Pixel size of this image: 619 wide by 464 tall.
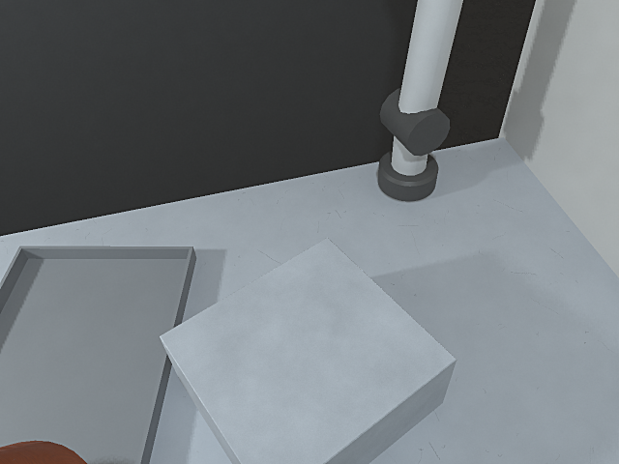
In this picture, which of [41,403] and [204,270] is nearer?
[41,403]

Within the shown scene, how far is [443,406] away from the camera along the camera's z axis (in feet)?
1.708

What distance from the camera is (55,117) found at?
0.937m

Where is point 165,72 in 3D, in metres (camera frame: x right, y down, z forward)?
(-0.249, -0.277, 0.927)

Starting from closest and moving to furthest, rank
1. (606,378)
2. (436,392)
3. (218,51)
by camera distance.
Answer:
(436,392)
(606,378)
(218,51)

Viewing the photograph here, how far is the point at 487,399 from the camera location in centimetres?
52.3

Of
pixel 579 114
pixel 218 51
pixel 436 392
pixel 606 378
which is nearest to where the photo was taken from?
pixel 436 392

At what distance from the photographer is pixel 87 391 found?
0.543 meters

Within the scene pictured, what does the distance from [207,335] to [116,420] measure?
0.136 metres

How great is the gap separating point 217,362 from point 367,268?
0.785 ft

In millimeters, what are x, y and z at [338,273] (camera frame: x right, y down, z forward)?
(28, 40, 527)

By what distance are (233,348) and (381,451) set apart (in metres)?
0.166

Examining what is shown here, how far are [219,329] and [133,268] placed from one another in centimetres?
21.2

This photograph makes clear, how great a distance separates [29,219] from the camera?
1081 millimetres

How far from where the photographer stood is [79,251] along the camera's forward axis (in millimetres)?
654

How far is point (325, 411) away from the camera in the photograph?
43.2 cm

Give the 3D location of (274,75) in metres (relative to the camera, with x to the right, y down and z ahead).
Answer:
(-0.065, -0.287, 0.983)

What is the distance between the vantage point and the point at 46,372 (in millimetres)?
559

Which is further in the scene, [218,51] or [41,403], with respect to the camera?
[218,51]

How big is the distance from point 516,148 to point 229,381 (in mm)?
542

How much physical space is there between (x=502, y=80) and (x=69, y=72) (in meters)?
2.050

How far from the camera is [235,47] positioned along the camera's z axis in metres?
0.926
